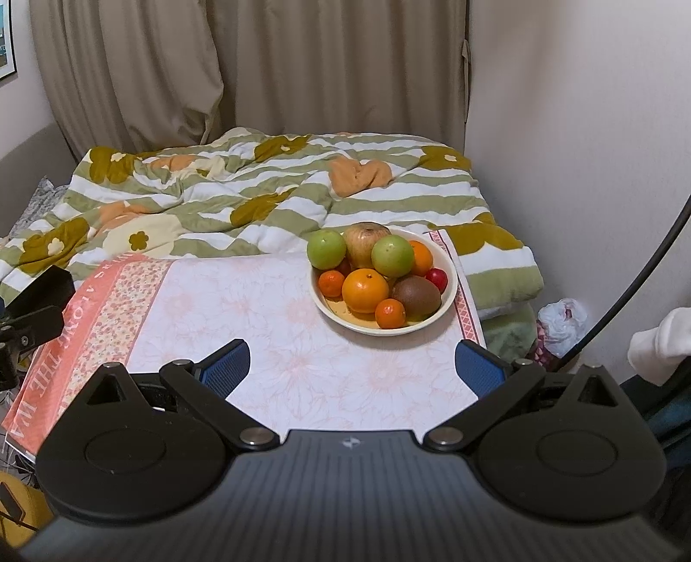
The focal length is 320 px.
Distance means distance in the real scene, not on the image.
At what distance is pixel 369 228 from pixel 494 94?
0.975m

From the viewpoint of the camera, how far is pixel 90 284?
45.0 centimetres

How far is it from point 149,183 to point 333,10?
1032mm

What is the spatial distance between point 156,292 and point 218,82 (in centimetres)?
111.9

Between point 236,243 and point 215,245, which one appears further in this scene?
point 215,245

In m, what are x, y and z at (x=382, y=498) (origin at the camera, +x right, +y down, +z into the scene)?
(0.005, 0.037, 0.041)

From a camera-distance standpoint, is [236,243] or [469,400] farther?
[236,243]

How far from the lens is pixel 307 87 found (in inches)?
52.13

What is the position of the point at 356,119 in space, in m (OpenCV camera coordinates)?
(0.033, -0.706, 1.441)

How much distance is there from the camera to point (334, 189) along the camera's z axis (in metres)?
0.968

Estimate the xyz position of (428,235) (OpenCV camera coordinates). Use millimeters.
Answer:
(139, -54, 558)

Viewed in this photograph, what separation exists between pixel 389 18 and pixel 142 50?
3.645 feet

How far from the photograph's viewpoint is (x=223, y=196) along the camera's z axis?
970mm

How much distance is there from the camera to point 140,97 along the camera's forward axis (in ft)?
3.712

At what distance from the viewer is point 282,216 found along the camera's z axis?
0.820 metres

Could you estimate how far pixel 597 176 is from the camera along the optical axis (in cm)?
57.8

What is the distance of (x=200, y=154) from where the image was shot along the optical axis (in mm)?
1200

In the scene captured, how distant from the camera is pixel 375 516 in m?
0.037

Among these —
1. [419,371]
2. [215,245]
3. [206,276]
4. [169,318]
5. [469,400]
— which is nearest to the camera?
[469,400]

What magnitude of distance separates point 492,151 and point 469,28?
584mm

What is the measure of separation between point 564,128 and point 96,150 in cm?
168.4

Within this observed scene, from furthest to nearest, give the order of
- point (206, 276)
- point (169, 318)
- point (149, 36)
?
point (149, 36), point (206, 276), point (169, 318)

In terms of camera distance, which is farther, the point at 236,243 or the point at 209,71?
the point at 209,71
